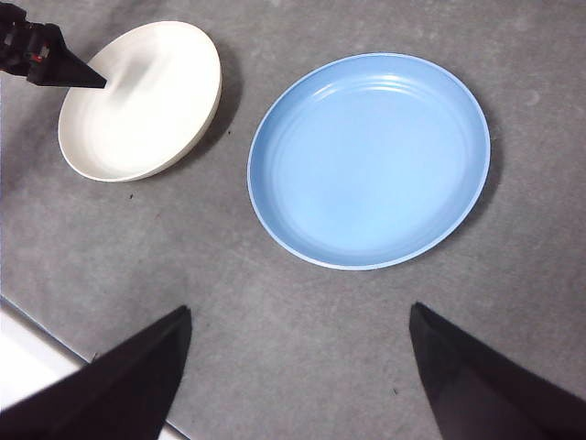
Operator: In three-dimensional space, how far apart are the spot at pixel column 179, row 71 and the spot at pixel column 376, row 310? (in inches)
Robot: Somewhere around 13.0in.
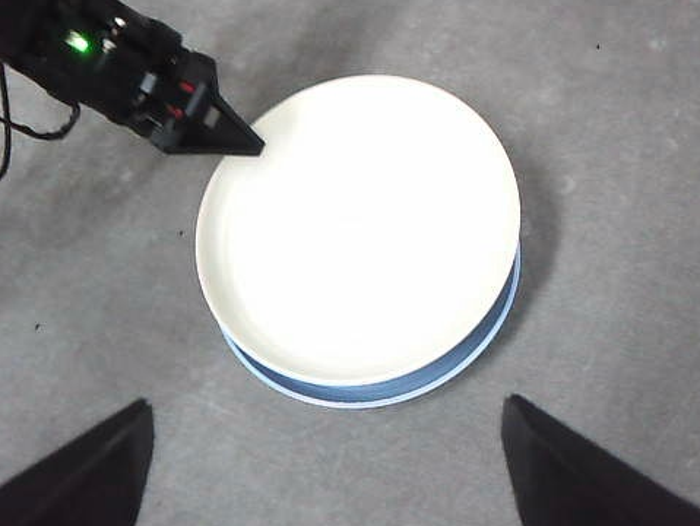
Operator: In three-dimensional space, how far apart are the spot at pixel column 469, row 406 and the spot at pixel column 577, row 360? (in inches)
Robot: Somewhere around 2.7in.
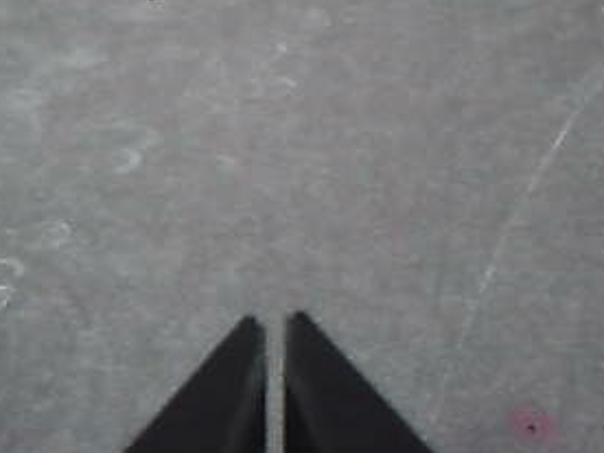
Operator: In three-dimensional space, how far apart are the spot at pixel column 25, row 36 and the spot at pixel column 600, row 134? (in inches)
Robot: Somewhere around 9.5in.
